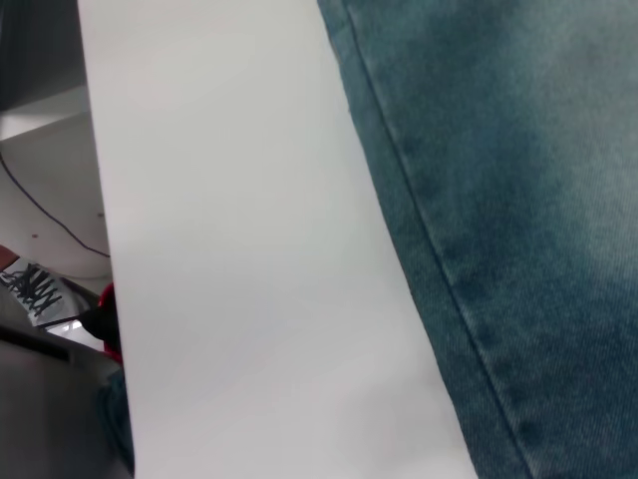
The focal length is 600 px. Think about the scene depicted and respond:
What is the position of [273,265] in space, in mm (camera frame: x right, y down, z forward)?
(-22, 10, 253)

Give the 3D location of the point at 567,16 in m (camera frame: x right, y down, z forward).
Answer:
(0.101, -0.093, 0.253)

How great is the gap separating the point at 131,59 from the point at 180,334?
0.158 m

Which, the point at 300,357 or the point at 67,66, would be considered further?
the point at 67,66

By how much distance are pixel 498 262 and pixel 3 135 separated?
553mm

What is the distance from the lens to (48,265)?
0.819 meters

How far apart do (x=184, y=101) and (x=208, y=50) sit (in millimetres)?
31

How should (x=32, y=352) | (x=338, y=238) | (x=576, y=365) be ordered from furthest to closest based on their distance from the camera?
(x=32, y=352) → (x=338, y=238) → (x=576, y=365)

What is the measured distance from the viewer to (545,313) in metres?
0.213

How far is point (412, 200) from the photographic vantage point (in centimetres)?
24.3

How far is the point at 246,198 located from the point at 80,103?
1.327 ft

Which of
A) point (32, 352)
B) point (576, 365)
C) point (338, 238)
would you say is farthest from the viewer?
point (32, 352)

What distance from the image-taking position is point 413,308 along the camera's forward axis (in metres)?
0.230

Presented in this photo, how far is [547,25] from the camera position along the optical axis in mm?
255

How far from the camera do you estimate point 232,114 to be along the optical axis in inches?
11.40

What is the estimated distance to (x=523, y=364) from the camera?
0.208m

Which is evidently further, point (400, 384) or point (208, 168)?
point (208, 168)

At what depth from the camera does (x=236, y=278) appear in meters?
0.255

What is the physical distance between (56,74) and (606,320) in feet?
1.876

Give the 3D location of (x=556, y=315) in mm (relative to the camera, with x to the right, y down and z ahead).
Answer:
(80, 26, 211)

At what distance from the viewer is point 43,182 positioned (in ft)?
2.217

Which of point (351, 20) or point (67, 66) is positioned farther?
point (67, 66)

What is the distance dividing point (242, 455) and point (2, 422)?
0.379 metres
